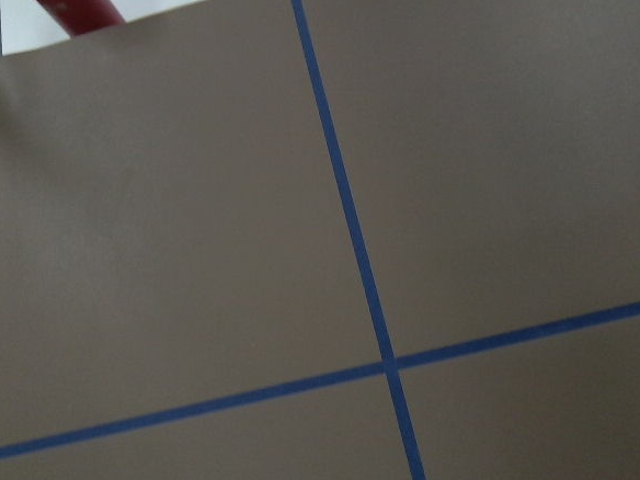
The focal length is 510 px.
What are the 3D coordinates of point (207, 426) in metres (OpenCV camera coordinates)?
(-0.090, 0.151, 0.408)

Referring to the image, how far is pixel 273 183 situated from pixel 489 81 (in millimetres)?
206

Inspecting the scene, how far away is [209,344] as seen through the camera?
0.423m

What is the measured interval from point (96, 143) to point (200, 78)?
0.371ft

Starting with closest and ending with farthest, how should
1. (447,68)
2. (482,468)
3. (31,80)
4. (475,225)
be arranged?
(482,468) < (475,225) < (447,68) < (31,80)

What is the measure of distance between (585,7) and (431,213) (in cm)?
23.0

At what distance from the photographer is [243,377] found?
413mm

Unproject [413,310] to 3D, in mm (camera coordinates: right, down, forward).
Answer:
(75, 57, 408)

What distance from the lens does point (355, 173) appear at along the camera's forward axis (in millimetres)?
438

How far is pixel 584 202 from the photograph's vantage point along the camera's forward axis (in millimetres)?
410

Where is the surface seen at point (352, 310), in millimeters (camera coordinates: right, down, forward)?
(26, 58, 414)

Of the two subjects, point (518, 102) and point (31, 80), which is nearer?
point (518, 102)

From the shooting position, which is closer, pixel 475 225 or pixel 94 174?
pixel 475 225

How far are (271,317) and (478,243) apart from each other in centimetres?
18.0

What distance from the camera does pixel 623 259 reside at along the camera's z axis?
1.302 ft

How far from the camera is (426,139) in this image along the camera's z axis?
437mm

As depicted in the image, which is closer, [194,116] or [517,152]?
[517,152]

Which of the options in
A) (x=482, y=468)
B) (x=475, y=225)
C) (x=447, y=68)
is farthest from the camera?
(x=447, y=68)

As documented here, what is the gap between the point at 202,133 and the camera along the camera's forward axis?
1.523 feet

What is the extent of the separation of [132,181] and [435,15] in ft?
1.023

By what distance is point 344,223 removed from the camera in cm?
42.9

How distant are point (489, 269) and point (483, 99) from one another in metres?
0.147

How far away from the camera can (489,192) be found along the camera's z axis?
1.380 ft
